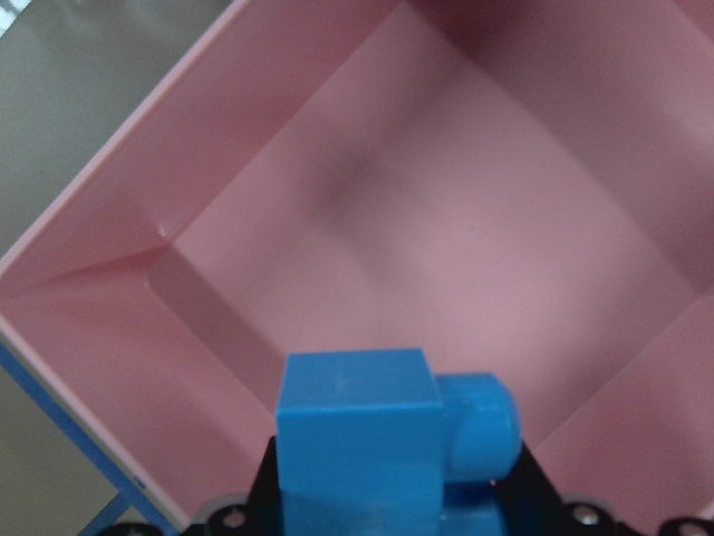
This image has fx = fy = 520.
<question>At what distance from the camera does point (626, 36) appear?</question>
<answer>26.7 centimetres</answer>
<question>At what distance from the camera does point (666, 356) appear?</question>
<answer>25.6 centimetres</answer>
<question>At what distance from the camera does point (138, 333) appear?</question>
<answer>25.6 centimetres</answer>
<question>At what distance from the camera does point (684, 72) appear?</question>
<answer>26.6 centimetres</answer>
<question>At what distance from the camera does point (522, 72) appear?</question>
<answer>27.3 centimetres</answer>
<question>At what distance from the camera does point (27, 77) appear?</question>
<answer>29.7 centimetres</answer>
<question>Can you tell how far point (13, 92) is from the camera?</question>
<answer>29.8 centimetres</answer>
